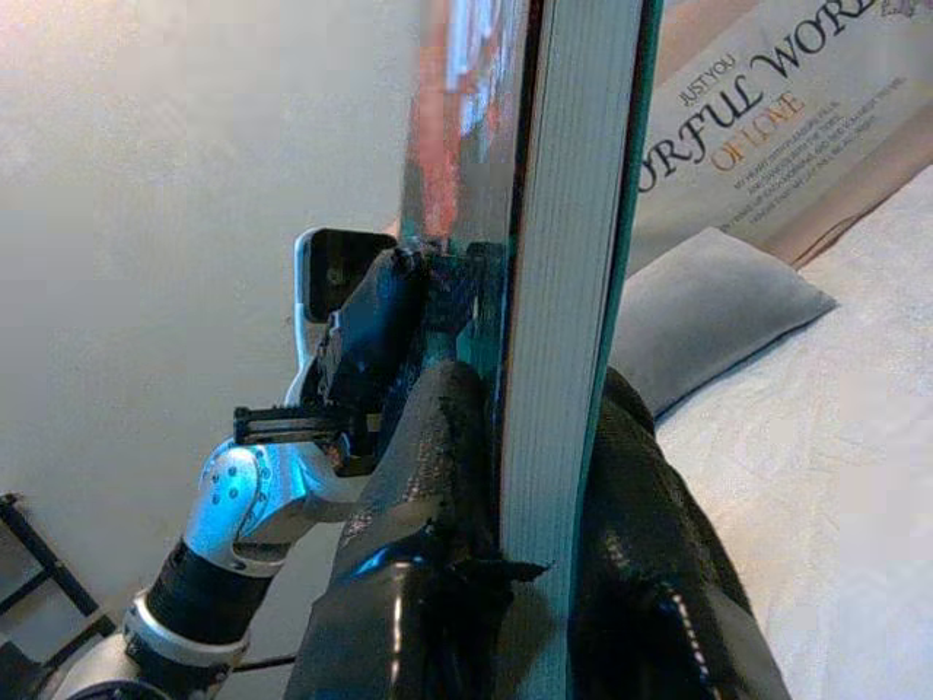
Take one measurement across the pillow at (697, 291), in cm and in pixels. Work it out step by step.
True size ~ 17.6 cm
Endpoints: (671, 249), (739, 360)
Size in pixels = sqrt((739 - 671)**2 + (360 - 249)**2) = 130 px
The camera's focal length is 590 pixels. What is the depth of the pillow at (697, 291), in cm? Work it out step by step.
Distance from the camera = focal length * true size / size in pixels = 590 * 17.6 / 130 = 79.9 cm
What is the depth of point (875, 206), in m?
0.886
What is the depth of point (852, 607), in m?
0.376
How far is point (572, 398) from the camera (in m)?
0.064
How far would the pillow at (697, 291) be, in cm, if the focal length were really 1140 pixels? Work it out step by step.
Distance from the camera = focal length * true size / size in pixels = 1140 * 17.6 / 130 = 154.3 cm
